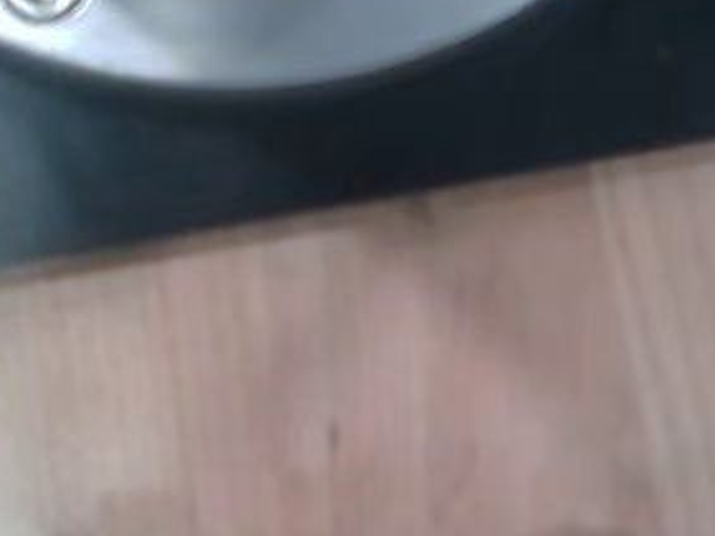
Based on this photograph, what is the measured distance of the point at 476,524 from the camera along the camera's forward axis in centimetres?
17.7

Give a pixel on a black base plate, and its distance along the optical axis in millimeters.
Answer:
(322, 137), 159 millimeters

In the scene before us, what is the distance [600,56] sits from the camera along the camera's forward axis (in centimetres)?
16.2

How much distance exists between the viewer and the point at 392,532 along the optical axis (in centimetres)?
17.7

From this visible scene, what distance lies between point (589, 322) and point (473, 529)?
0.090 feet

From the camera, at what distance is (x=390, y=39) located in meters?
0.158

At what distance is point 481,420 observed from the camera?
7.01 inches

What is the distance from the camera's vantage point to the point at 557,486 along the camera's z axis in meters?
0.177

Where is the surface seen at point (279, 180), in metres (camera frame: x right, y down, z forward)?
(-0.008, -0.009, 0.161)

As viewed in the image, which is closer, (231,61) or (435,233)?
(231,61)

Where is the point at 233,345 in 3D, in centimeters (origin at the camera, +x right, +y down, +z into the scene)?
(-1.4, 0.9, 17.9)

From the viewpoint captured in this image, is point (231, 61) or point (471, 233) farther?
point (471, 233)

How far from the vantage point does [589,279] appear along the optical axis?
0.588 feet

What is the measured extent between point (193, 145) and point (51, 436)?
40 millimetres

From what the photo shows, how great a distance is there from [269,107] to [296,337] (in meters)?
0.031

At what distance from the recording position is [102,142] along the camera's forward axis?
16.3 centimetres
